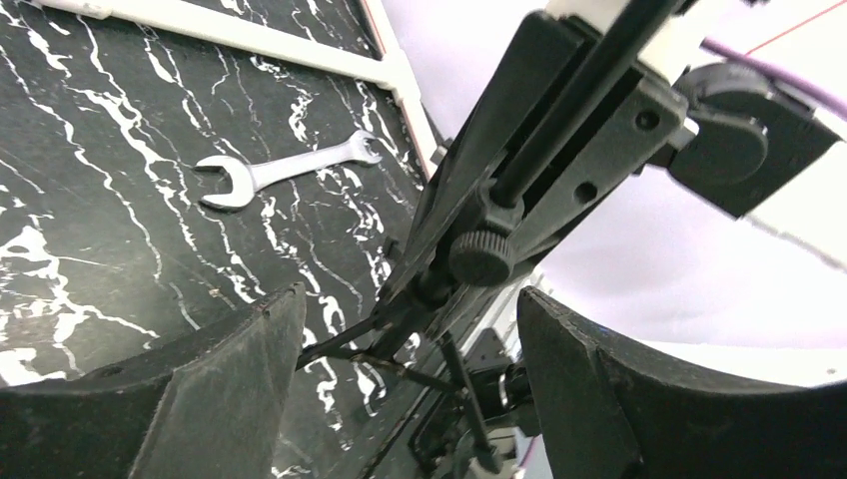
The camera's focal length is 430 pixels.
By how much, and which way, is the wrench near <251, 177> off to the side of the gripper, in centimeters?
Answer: 14 left
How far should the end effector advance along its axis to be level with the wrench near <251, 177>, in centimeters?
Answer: 19
